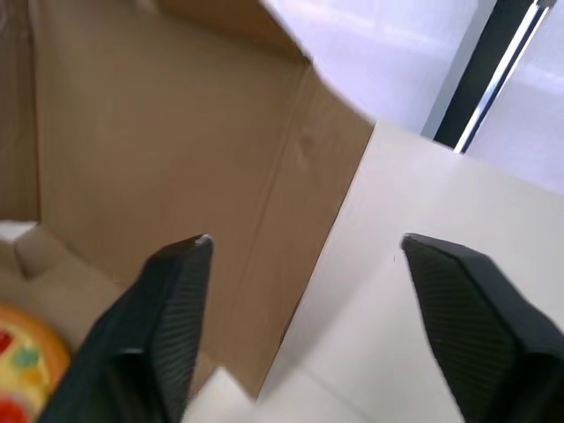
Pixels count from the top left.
Input: how far away is point (524, 171) from the camera in this shot
Output: 602 millimetres
Input: From the camera, how far is point (174, 390)?
Output: 68 millimetres
Input: What distance is point (219, 373) from the camera at?
Output: 215 millimetres
Input: Give the depth of point (347, 331) relative to the camera.
Output: 248 millimetres
Input: How far away from the viewer does point (503, 55) sit?
Output: 536 millimetres
Input: Tell me the distance between the camera and point (523, 169).
Output: 601 millimetres
